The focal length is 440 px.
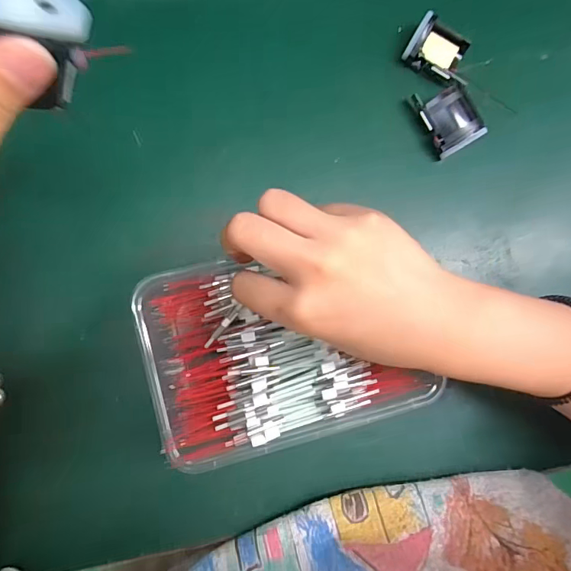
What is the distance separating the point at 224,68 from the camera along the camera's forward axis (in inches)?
12.64

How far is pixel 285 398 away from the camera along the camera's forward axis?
0.845 feet

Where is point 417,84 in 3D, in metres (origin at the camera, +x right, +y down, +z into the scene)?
(0.099, -0.150, 0.329)

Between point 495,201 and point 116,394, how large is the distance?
0.31m

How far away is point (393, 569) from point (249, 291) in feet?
0.58

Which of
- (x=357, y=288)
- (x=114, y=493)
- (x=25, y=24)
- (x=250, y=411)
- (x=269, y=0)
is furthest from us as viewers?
(x=269, y=0)

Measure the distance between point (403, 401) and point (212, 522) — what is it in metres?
0.15

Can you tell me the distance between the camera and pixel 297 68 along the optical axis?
0.33 m

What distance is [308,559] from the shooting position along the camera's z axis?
0.883 ft

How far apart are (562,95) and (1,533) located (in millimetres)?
492

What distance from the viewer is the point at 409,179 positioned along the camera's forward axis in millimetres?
328

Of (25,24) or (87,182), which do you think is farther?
(87,182)

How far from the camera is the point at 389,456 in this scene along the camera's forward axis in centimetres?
30.7

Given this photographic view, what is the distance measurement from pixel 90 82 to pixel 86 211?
0.08 m

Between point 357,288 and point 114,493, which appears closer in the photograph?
point 357,288

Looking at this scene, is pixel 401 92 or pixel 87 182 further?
pixel 401 92

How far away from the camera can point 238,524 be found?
29.1cm

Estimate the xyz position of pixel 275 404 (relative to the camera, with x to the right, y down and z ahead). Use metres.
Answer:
(-0.006, 0.070, 0.257)

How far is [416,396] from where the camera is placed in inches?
10.22

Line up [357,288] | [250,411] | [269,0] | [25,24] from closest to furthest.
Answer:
[25,24]
[357,288]
[250,411]
[269,0]

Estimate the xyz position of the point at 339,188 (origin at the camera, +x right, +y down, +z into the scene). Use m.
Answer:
(0.039, -0.071, 0.321)

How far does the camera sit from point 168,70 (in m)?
0.31

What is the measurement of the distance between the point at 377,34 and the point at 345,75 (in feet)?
0.14
